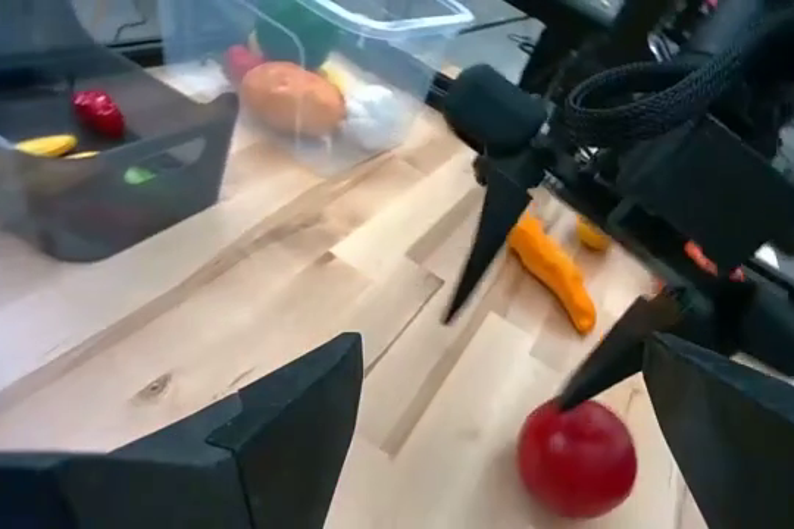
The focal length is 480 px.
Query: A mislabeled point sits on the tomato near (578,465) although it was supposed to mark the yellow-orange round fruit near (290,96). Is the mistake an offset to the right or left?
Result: right
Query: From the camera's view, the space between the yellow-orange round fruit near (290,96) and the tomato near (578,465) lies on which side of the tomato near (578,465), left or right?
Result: left
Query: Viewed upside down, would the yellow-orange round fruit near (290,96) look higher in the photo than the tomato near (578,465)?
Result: no
